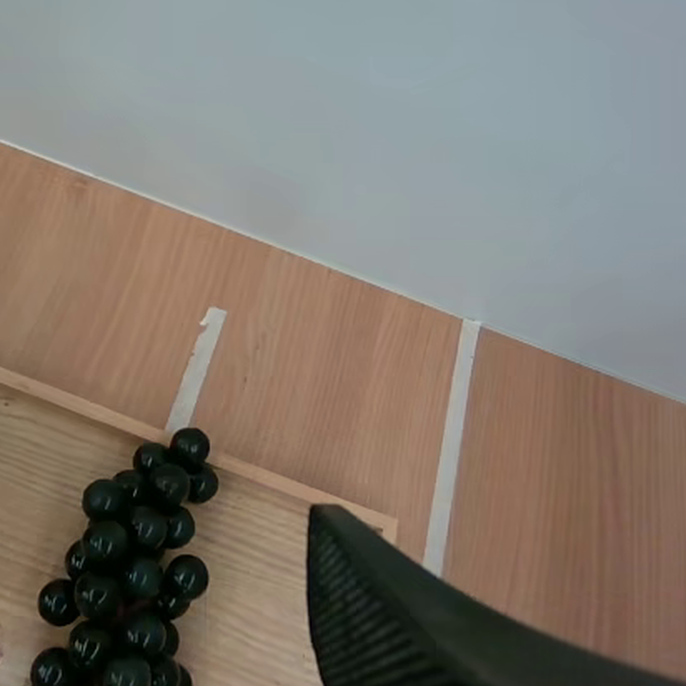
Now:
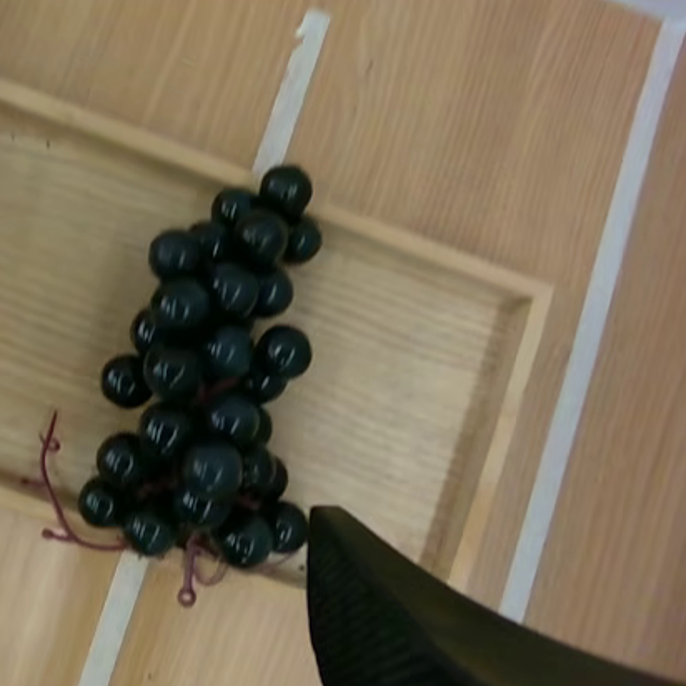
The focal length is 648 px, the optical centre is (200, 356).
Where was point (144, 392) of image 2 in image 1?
[73, 611]
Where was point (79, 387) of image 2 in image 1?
[19, 606]
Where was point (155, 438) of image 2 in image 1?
[81, 652]
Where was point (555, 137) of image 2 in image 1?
[395, 401]
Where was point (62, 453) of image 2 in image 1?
[0, 667]
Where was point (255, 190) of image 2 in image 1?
[167, 446]
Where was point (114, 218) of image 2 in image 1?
[55, 464]
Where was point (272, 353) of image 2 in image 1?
[177, 579]
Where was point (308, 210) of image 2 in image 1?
[208, 461]
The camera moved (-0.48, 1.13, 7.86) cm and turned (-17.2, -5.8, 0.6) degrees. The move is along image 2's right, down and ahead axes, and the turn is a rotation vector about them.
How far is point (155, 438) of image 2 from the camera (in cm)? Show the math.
Same point in image 1: (81, 652)
Lens distortion: small
Without the rotation = (81, 652) rotated by (17.2, 5.8, -0.6) degrees = (157, 438)
Shift in x = 157 - 155 = 2 px, too small to triangulate
Estimated depth ≈ 22.3 cm
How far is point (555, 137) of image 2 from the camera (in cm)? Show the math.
Same point in image 1: (395, 401)
Lens distortion: small
Without the rotation = (395, 401) rotated by (17.2, 5.8, -0.6) degrees = (475, 199)
Shift in x = 475 - 555 = -80 px
Pixels from centre = 475 - 200 = 275 px
Depth = (focal length · move right - pixels from centre · move ahead) / shift = (648 · (-0.48) - 275 · 7.86) / (-80) = (-311.04 - 2161.5) / (-80) = -2472.54 / (-80) = 30.9 cm
